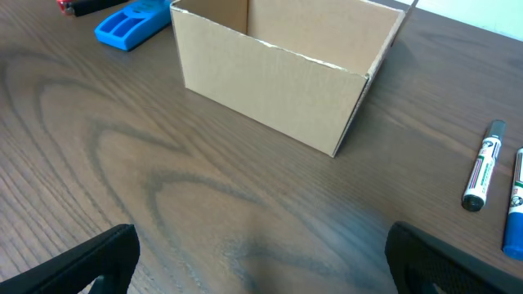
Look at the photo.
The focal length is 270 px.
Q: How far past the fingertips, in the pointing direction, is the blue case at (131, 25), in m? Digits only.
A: 0.325
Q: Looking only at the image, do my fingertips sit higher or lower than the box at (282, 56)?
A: Lower.
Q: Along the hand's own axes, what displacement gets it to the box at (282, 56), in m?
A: 0.018 to the right; 0.048 up; 0.154 forward
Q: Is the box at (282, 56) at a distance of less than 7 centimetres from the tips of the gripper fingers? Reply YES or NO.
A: NO.
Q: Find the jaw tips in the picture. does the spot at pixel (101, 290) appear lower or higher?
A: Lower.
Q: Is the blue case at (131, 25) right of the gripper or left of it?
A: left
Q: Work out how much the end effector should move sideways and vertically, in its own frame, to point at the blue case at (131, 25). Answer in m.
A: 0.177 to the left; 0.071 up
